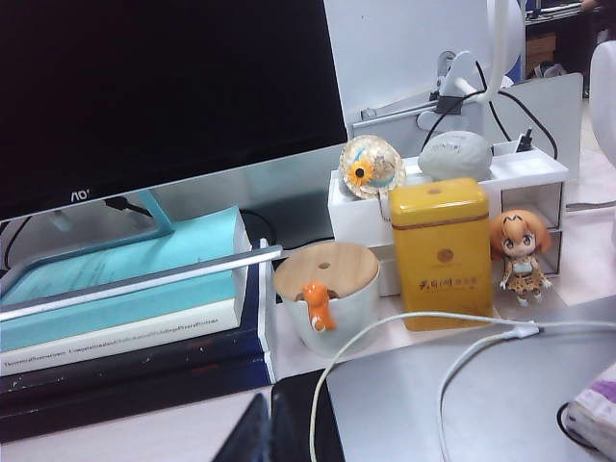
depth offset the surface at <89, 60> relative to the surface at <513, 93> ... -7.6 inches.
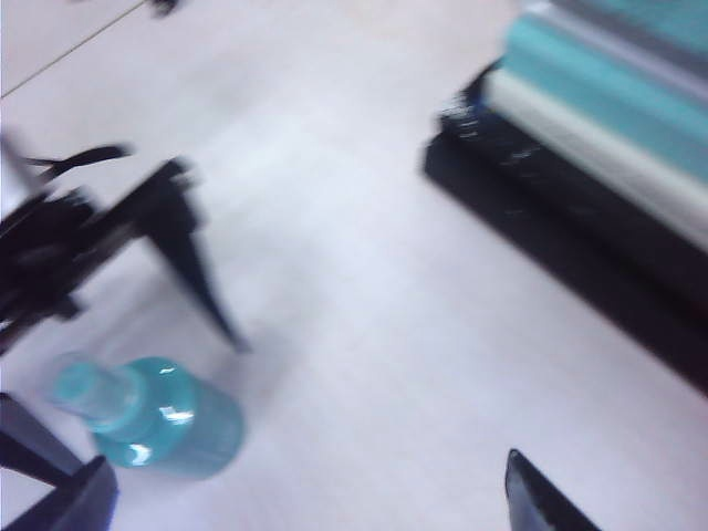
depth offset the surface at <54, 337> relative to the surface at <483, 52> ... -2.4 inches.
